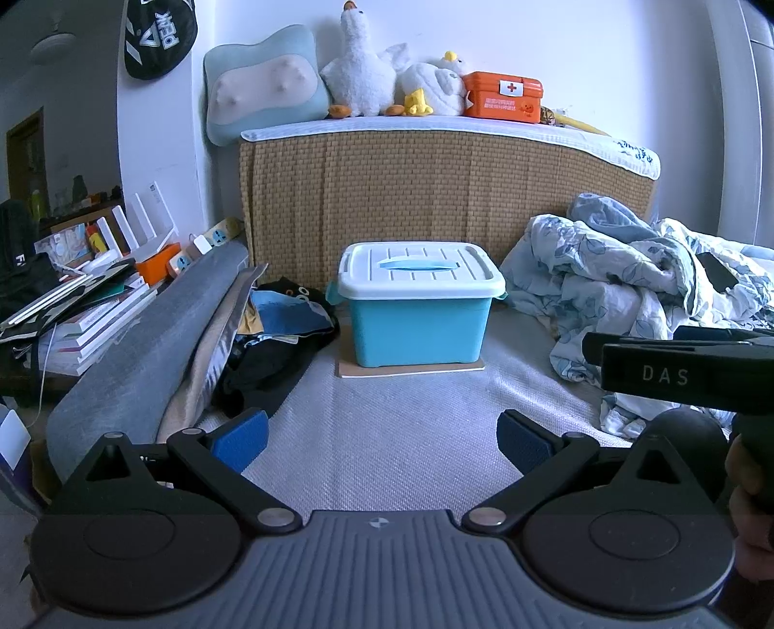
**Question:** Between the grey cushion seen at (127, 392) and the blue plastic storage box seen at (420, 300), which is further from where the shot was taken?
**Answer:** the blue plastic storage box

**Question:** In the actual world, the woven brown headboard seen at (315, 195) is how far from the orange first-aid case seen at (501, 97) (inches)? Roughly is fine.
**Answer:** 20 in

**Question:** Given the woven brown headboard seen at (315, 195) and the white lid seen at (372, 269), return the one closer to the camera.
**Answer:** the white lid

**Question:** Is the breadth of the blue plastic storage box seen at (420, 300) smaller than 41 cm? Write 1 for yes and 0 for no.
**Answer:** 1

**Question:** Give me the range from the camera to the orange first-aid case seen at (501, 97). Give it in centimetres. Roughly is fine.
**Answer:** 71 cm

